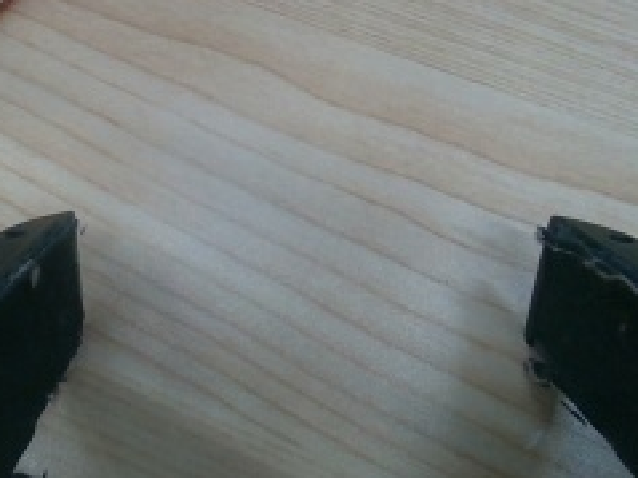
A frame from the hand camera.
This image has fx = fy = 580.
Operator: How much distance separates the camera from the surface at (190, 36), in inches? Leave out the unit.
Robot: 5.4
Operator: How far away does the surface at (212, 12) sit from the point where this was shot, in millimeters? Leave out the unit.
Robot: 142
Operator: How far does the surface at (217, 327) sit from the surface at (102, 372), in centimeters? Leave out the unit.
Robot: 2.2
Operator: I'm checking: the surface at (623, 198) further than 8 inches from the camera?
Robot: no
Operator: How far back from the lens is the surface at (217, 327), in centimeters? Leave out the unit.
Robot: 10.6
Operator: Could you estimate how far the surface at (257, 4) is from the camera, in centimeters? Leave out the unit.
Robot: 14.5
